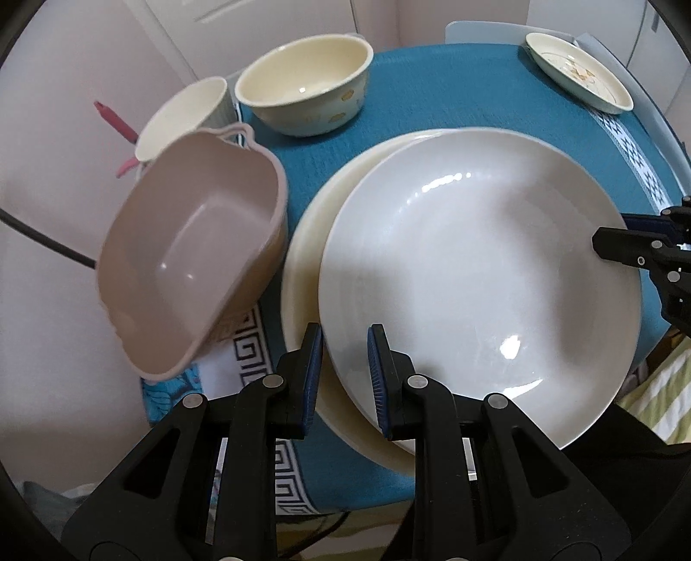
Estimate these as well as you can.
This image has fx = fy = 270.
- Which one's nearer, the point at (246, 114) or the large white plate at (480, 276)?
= large white plate at (480, 276)
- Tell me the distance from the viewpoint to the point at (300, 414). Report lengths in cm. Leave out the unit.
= 6.7
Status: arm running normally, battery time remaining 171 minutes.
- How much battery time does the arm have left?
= 171 minutes
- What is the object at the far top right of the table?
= It is a small cream-coloured dish with a design in its middle.
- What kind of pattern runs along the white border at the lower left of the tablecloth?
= A Greek key pattern
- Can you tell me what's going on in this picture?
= Black gripper fingers are by a big white dish on a blue-covered table, with a pinkish container and several smaller dishes around it.
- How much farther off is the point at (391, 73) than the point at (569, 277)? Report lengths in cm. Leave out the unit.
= 10.2
